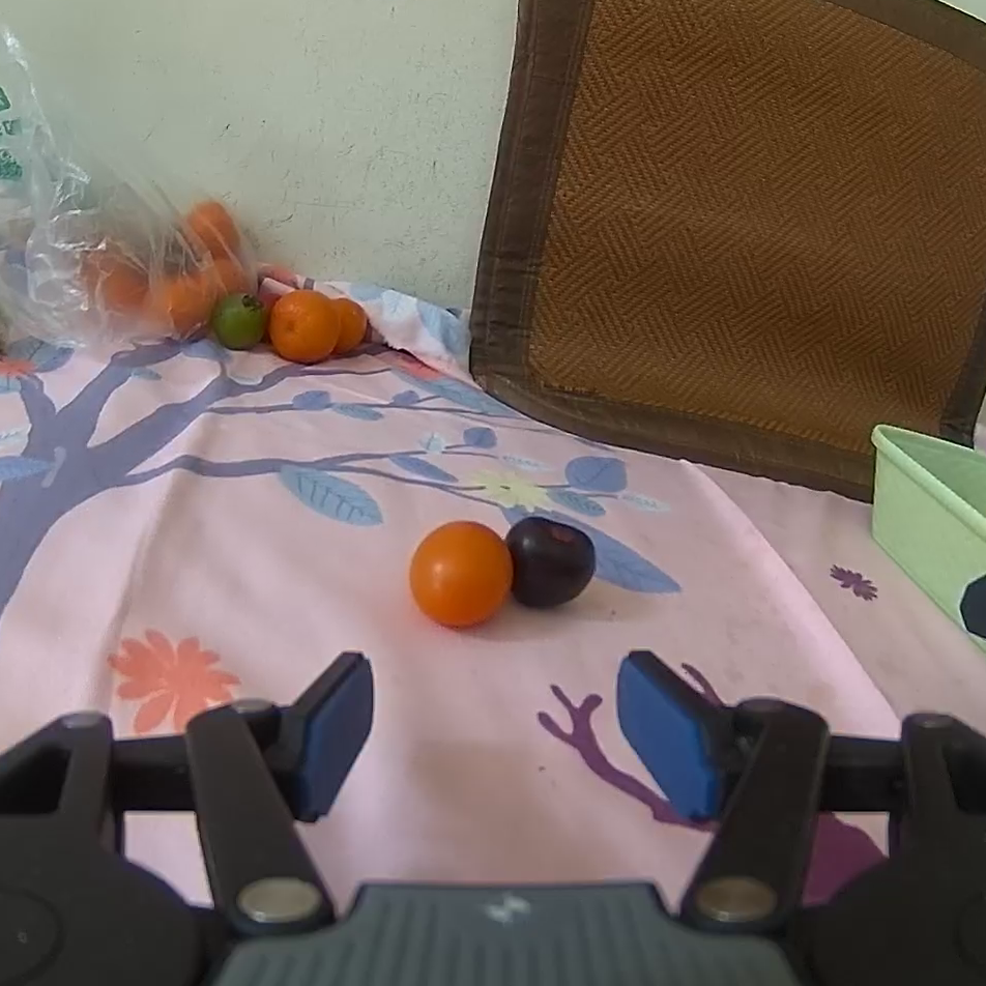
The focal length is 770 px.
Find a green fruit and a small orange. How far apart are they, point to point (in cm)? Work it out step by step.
Green fruit: at (237, 321), depth ≈ 36.4 cm
Small orange: at (462, 564), depth ≈ 21.7 cm
Offset in the image plane ≈ 16.1 cm
Depth offset = 36.4 - 21.7 = 14.7 cm
Straight-line distance = √(offset in the image plane² + depth offset²) = √(16.1² + 14.7²) = 21.8 cm
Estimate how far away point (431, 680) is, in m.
0.201
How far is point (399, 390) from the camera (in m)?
0.383
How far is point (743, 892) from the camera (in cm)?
6.0
